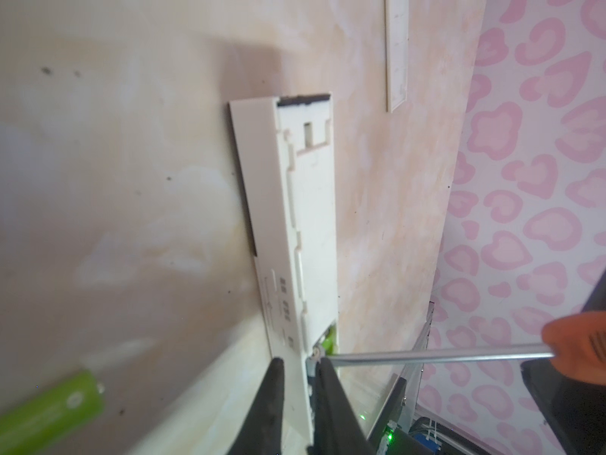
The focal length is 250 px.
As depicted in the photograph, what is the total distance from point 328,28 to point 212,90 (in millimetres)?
69

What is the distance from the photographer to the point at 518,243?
48.0 cm

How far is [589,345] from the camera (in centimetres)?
9.0

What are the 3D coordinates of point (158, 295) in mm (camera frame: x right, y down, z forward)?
(-43, 19, 74)

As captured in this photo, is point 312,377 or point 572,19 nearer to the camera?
point 312,377

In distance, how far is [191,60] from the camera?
0.069m

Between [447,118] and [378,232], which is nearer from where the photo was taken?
[378,232]

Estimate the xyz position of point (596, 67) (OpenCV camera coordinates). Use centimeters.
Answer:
(43.2, -22.0, 37.9)

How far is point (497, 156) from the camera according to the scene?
470 millimetres

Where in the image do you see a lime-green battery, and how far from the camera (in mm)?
[329,338], 121 mm

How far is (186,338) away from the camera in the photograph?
8.5 cm

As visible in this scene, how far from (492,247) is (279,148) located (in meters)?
0.578

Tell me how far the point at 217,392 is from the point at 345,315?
10.9 centimetres

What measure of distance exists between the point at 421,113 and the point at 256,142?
21.9 cm

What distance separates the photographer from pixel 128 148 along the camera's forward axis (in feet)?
0.201

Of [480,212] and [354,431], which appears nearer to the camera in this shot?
[354,431]

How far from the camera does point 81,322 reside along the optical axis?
6.1cm

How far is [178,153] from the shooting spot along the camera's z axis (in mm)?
71
